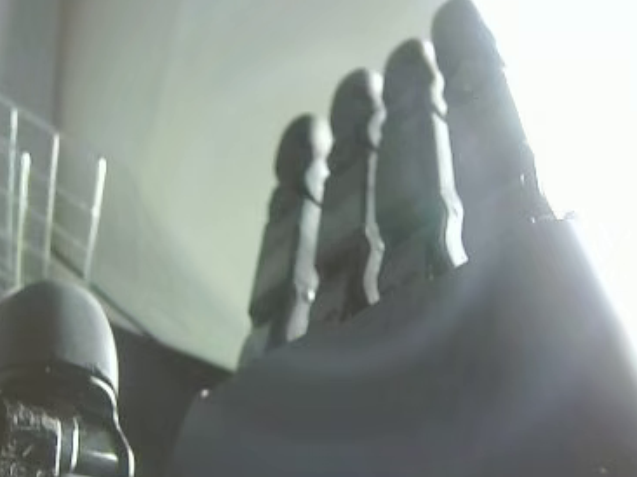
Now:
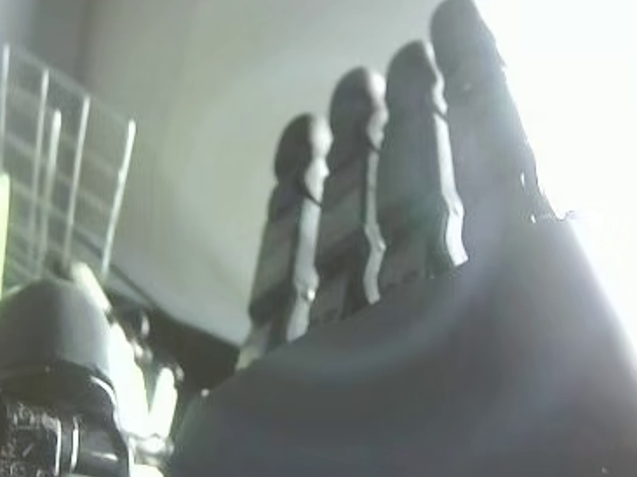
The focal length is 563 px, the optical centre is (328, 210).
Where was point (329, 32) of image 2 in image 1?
[306, 53]
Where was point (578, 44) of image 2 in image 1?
[554, 57]
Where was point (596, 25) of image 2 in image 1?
[571, 37]
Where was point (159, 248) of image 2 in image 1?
[145, 274]
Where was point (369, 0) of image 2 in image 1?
[344, 21]
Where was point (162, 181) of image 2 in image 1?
[145, 208]
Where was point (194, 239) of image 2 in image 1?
[179, 264]
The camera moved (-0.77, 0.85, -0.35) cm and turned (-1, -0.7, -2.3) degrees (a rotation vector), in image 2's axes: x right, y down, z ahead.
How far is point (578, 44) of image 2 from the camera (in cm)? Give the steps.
In image 1: (554, 57)
Lens distortion: small
With the camera's turn undone = (554, 57) rotated by (1, 0.7, 2.3) degrees = (569, 55)
Disparity in y = 55 − 44 = 11 px
Pixels from centre = 55 − 210 = -155 px
Depth = (focal length × move down − pixels from centre × move ahead) ÷ disparity = (563 × 0.85 − (-155) × (-0.35)) ÷ 11 = (478.55 − 54.25) ÷ 11 = 424.3 ÷ 11 = 38.6 cm
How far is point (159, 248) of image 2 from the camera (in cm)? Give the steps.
In image 1: (145, 274)
Lens distortion: small
With the camera's turn undone = (145, 274) rotated by (1, 0.7, 2.3) degrees = (151, 257)
Disparity in y = 257 − 248 = 9 px, too small to triangulate
Depth by eye ≈ 56.0 cm
